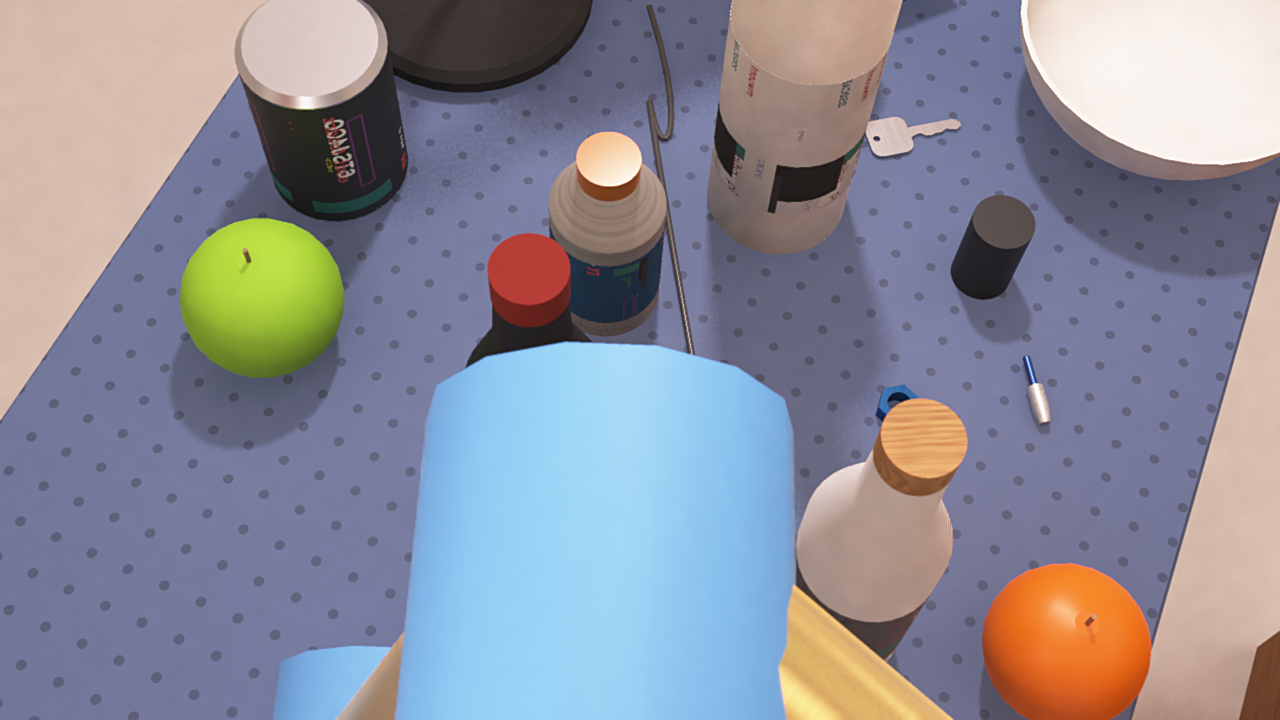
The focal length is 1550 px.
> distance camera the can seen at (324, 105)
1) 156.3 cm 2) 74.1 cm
2)
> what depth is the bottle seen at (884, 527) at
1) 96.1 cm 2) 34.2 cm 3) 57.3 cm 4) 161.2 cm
3)
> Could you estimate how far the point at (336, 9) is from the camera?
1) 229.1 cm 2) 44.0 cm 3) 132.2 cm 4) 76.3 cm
4)
